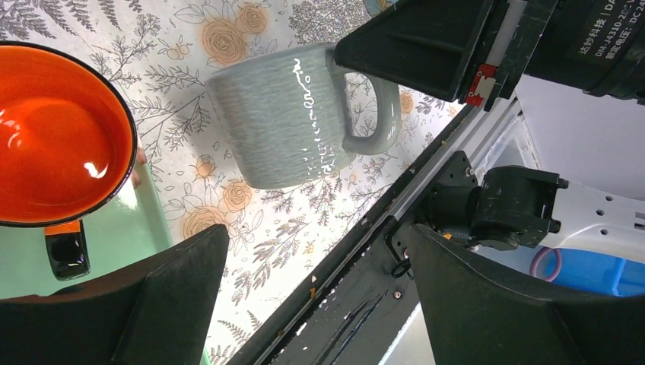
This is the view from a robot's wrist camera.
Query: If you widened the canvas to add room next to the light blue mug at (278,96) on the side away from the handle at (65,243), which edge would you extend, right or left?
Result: right
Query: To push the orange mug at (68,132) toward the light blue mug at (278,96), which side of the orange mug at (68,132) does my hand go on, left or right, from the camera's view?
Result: left
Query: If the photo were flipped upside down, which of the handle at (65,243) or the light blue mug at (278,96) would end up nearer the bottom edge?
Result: the light blue mug
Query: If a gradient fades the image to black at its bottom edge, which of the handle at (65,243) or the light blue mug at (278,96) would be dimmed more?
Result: the handle
